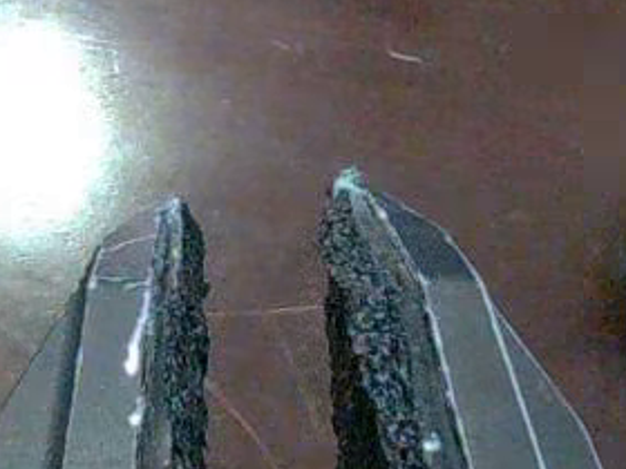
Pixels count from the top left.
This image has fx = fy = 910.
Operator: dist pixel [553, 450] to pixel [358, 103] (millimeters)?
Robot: 104 mm
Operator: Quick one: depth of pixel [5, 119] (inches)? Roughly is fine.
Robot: 6 in
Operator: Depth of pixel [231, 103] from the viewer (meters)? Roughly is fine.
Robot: 0.16 m
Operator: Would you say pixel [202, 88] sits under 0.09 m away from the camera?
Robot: no
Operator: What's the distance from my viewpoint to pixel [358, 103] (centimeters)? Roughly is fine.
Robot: 17 cm
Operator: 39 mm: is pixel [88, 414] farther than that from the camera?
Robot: yes
